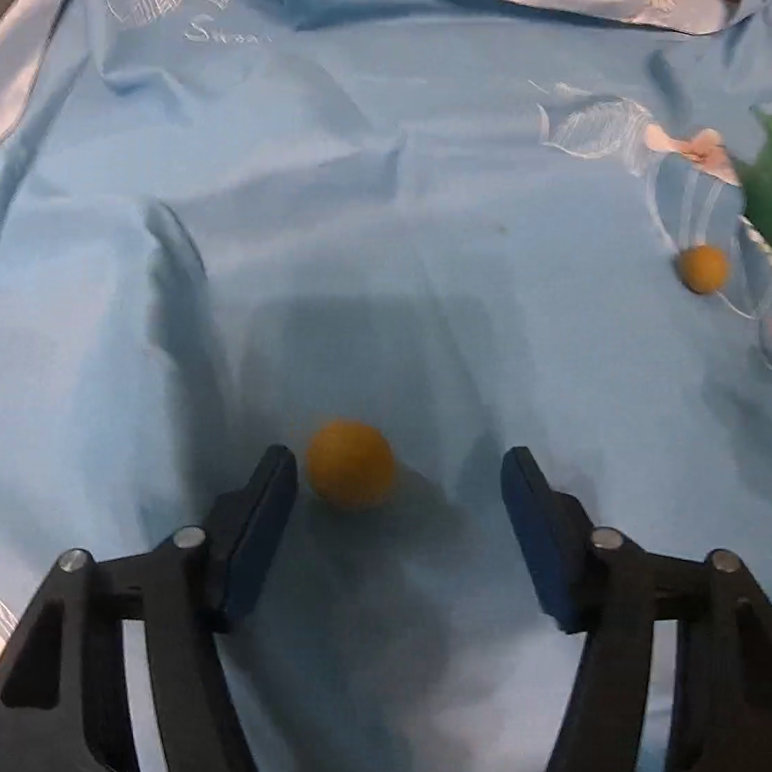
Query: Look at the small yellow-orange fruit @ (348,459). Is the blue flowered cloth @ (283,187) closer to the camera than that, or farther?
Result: farther
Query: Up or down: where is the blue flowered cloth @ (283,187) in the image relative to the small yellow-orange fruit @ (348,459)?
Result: up
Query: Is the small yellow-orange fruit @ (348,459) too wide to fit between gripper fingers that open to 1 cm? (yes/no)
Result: Yes
